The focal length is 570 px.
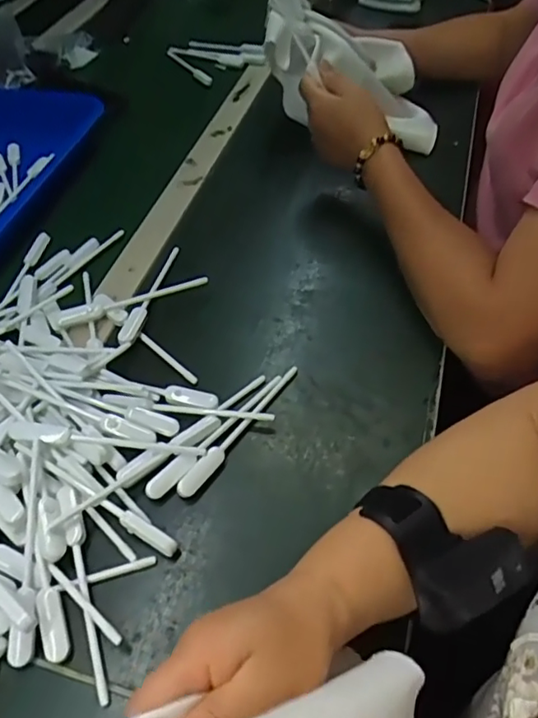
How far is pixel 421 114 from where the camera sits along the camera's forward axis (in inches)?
28.68

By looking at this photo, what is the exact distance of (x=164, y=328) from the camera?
20.52 inches

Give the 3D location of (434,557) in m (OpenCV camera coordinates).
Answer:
(0.089, 0.107, 0.305)

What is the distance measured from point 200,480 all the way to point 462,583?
0.199 metres

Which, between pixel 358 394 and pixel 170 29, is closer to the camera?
pixel 358 394

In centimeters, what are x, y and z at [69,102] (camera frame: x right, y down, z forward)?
(-26.5, -34.0, 75.0)

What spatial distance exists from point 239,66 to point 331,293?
1.753 feet

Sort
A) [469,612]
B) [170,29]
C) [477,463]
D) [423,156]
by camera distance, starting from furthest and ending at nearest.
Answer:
[170,29] → [423,156] → [477,463] → [469,612]

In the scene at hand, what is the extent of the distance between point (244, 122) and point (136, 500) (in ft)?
1.641

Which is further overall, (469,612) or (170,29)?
(170,29)

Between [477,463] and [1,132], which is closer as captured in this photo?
[477,463]

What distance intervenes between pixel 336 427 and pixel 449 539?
5.78 inches

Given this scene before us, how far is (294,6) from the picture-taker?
671 millimetres

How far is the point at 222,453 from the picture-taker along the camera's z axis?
430mm

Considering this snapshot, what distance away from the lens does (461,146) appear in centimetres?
68.8

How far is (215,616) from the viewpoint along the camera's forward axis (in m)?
0.278

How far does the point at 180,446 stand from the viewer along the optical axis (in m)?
0.423

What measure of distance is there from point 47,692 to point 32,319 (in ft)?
1.047

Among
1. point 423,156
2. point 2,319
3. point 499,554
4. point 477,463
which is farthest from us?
point 423,156

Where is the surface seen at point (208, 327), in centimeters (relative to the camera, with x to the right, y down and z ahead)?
(-5.7, -3.0, 53.2)

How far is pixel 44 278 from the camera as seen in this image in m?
0.583

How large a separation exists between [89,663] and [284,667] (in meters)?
0.159

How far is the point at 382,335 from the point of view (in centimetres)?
51.4
